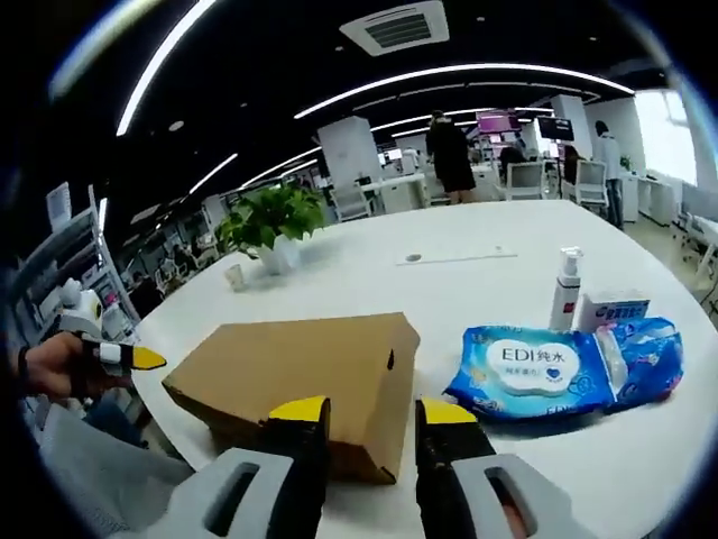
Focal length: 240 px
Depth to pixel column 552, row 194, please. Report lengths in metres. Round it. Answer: 2.69 metres
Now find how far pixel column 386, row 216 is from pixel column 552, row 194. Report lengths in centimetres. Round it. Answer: 335 centimetres
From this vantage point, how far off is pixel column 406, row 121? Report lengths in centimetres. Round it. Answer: 503 centimetres
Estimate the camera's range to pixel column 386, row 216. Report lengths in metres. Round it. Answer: 1.15 metres
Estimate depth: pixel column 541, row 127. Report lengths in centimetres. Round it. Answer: 220 centimetres
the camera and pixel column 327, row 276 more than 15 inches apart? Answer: yes
